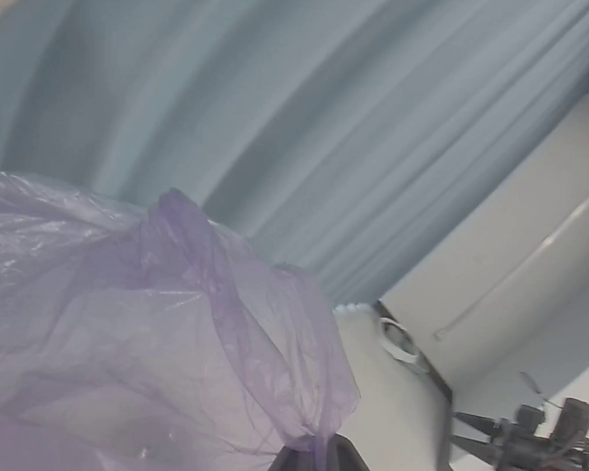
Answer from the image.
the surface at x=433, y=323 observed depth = 2.16 metres
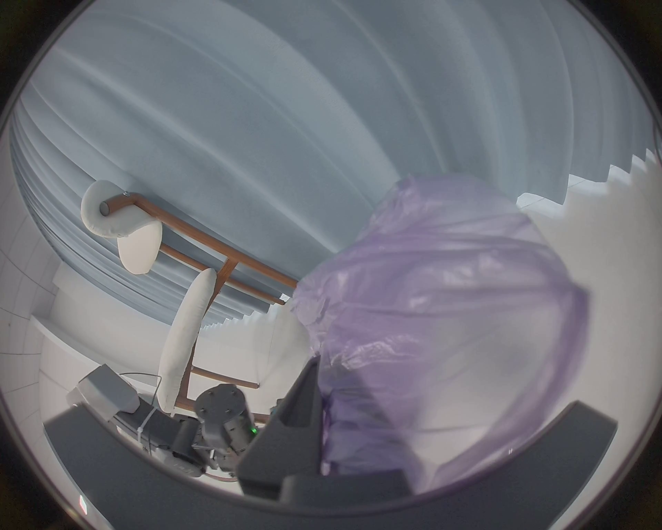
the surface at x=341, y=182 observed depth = 0.35 metres
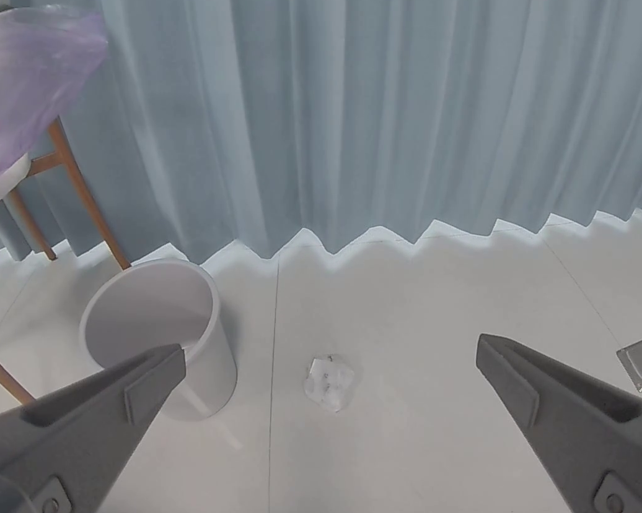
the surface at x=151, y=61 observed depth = 0.48 metres
